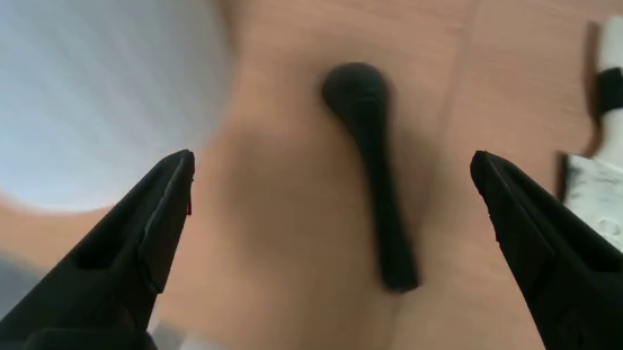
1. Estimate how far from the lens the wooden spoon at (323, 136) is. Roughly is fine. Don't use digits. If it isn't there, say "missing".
missing
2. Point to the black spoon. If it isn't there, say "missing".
(381, 181)
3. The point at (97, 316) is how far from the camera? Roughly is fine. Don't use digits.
Seven centimetres
